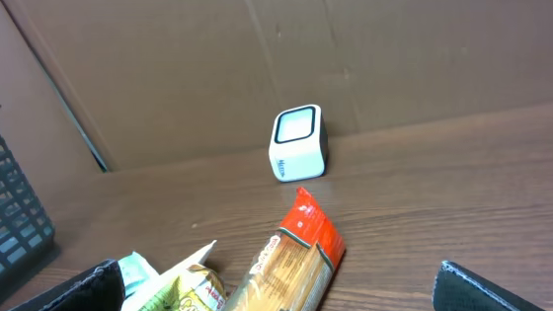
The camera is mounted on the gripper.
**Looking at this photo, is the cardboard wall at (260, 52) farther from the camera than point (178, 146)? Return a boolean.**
false

